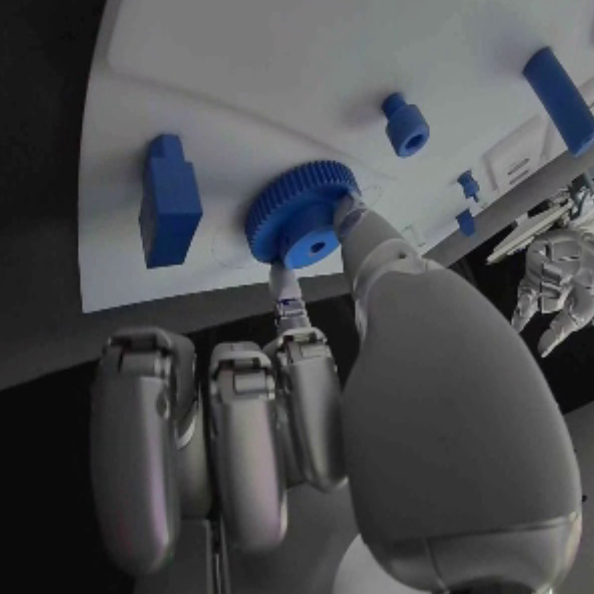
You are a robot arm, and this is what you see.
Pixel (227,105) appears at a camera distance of 73 millimetres.
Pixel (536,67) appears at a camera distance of 64 millimetres.
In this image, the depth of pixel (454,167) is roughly 161 millimetres.
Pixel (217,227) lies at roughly 123 millimetres from the camera.
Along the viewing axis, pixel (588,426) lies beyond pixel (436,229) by 1282 millimetres.
